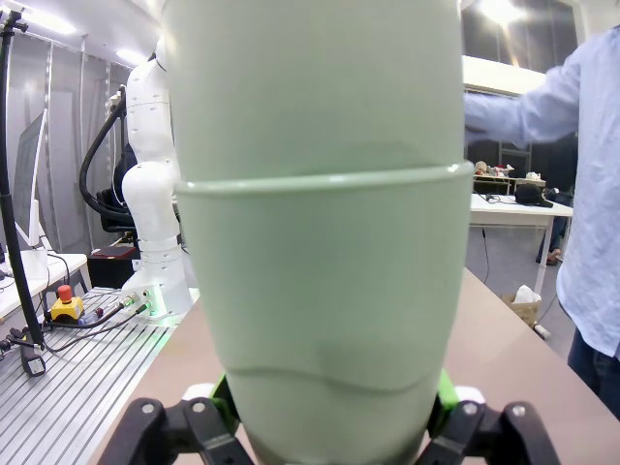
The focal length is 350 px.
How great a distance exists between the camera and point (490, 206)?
178.5 cm

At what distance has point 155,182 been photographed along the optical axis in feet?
2.329

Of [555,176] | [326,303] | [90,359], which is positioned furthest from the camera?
[555,176]

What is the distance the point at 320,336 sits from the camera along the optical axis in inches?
2.75

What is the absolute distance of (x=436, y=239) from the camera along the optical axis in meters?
0.067

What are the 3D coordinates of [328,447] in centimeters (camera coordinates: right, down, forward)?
(0.5, 5.6, 8.4)

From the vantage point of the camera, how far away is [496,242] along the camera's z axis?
4227 mm

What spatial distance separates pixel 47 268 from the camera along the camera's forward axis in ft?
2.641

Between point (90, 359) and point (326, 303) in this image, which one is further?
point (90, 359)

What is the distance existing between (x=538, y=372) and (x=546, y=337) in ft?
6.950

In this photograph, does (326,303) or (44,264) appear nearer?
(326,303)

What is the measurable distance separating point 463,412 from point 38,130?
107.9 centimetres

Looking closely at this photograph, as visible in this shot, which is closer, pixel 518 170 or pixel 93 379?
pixel 93 379

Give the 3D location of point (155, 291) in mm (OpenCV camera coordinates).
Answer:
(-393, 122, 817)

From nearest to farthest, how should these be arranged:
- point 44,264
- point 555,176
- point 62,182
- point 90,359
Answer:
point 90,359 < point 44,264 < point 62,182 < point 555,176

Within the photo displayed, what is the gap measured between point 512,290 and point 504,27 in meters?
4.754

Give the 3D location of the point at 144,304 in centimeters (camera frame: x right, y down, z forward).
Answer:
(-42.1, 15.7, 80.6)

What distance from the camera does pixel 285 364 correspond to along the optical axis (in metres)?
0.075

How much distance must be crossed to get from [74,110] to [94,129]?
0.465m

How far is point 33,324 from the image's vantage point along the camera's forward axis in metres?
0.466

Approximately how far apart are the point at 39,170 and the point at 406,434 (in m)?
3.781

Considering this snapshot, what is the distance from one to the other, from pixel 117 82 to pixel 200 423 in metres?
5.055

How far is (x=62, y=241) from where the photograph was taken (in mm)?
3080
